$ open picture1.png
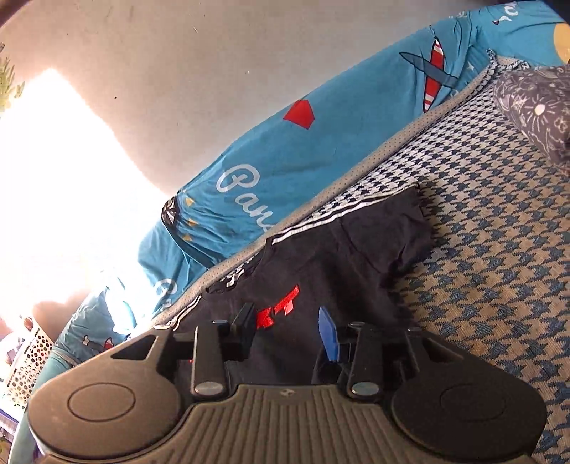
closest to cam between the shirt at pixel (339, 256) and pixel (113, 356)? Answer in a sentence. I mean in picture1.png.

Pixel (113, 356) is nearer the lens.

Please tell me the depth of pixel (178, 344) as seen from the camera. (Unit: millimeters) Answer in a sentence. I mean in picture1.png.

It's 82 mm away.

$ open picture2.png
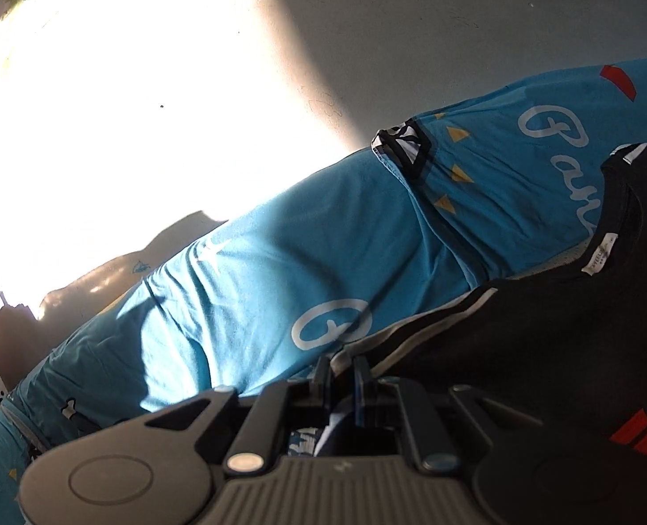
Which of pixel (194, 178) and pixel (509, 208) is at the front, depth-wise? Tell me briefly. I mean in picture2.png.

Pixel (509, 208), by the look of it.

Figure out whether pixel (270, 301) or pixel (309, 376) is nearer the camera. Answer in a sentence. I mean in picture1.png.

Pixel (309, 376) is in front.

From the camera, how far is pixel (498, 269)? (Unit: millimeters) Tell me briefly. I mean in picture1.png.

Around 179 mm.

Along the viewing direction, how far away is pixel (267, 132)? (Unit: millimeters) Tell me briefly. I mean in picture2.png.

Approximately 352 mm.

